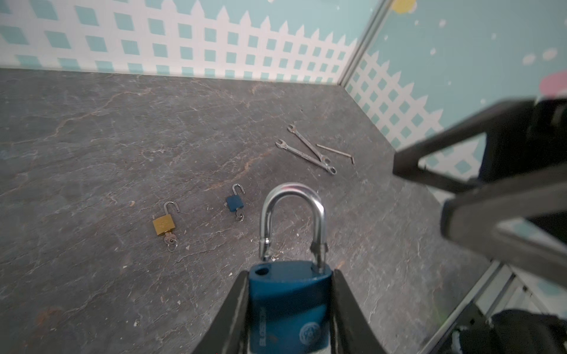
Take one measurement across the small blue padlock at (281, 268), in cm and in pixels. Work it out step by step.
Real size ≈ 3.6 cm
Edge pixels: (251, 268), (330, 268)
Apparent size = 330 − 251 = 79 px
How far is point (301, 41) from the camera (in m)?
0.65
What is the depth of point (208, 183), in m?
0.38
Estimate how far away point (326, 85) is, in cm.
77.1
